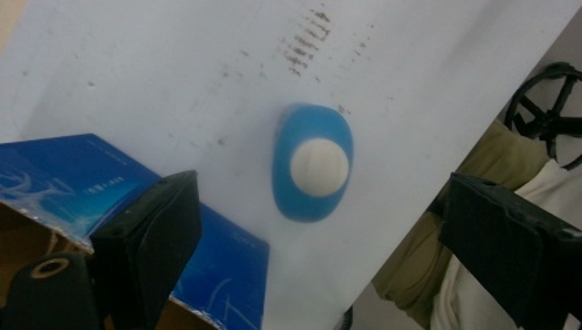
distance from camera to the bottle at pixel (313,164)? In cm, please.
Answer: about 16.1 cm
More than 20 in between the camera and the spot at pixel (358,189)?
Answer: no
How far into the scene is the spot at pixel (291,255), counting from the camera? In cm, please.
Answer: about 37.7 cm
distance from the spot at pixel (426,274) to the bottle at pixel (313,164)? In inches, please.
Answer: about 17.9 in
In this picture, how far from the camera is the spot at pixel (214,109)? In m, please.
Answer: about 0.341 m
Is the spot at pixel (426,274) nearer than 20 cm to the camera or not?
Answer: no
